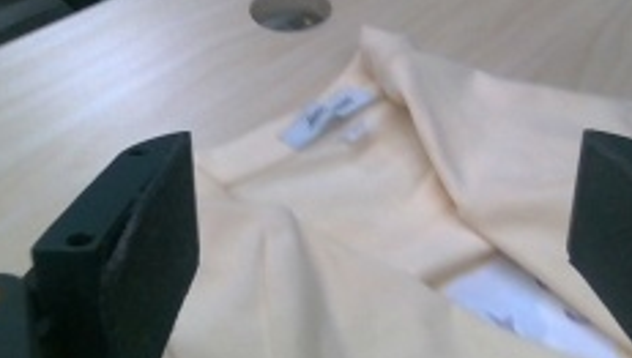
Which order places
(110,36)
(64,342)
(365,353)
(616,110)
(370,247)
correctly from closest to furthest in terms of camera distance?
(64,342)
(365,353)
(370,247)
(616,110)
(110,36)

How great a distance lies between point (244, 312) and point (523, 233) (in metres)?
0.115

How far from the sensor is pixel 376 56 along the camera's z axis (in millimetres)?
295

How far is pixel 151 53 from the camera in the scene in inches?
12.80

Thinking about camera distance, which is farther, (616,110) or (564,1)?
(564,1)

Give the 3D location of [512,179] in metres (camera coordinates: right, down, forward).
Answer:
(0.083, 0.000, 0.250)

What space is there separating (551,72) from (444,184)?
11.1 centimetres

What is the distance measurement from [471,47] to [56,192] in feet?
0.747

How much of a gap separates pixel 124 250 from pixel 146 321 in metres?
0.013

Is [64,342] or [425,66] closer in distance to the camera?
[64,342]

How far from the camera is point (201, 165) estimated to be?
0.270 meters

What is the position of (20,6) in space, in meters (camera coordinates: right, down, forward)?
(-0.650, -0.380, 1.279)

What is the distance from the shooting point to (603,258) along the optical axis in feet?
0.296

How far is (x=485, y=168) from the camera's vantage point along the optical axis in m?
0.261

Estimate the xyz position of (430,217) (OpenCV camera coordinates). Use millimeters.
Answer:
(47, 15, 244)

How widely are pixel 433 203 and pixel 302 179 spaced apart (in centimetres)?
5.7

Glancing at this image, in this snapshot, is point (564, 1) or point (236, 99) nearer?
point (236, 99)

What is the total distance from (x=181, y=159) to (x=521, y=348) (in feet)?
0.541

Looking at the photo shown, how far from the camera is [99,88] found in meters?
0.306

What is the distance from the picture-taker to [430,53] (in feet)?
1.070

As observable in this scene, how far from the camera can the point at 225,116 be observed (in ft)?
0.959

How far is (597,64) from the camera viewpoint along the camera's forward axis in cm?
31.9

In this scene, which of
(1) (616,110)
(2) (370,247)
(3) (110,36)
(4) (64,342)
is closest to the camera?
(4) (64,342)
